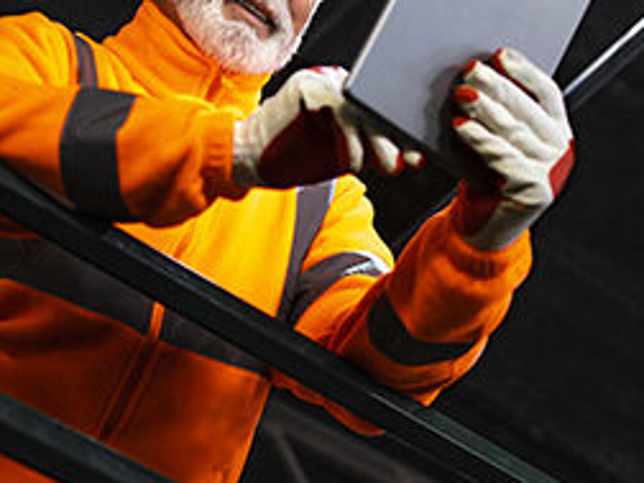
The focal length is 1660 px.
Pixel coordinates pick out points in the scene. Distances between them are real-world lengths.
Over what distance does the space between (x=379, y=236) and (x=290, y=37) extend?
1.17 ft

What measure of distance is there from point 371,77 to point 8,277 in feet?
1.92

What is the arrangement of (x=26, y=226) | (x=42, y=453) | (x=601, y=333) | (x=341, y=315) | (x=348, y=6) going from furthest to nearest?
(x=601, y=333)
(x=348, y=6)
(x=341, y=315)
(x=26, y=226)
(x=42, y=453)

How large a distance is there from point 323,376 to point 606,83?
12.1 ft

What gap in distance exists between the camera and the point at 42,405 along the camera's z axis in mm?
2070

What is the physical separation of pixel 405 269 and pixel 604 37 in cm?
362

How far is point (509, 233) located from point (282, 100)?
33 centimetres

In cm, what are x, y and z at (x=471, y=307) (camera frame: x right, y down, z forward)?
(19, 8, 211)

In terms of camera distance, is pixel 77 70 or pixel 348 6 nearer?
pixel 77 70

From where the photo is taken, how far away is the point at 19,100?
198cm

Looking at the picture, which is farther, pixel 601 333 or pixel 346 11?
pixel 601 333

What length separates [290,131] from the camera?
6.40ft

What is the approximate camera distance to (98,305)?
2142 mm

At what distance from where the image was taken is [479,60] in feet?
6.47

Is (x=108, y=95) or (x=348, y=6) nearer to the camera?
(x=108, y=95)

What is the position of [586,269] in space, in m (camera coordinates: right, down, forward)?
(0.98, 0.10, 6.21)

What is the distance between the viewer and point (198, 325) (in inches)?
81.7

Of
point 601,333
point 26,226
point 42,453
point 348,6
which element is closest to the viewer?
point 42,453

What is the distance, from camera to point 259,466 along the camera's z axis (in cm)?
722

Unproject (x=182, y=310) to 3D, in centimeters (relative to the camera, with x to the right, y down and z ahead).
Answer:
(-16, 8, 190)

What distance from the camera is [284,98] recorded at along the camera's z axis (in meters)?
1.96

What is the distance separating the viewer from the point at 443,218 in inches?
83.0

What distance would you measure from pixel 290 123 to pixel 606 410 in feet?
16.5
